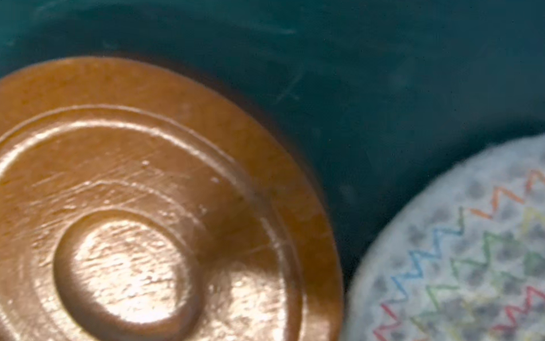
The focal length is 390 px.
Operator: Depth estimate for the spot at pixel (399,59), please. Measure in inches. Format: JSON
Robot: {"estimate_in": 3.3}
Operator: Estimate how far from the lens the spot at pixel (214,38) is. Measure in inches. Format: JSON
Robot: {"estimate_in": 3.3}
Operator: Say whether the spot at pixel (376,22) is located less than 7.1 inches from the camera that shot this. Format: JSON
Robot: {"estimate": true}
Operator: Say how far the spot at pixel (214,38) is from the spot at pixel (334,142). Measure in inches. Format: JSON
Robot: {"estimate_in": 1.4}
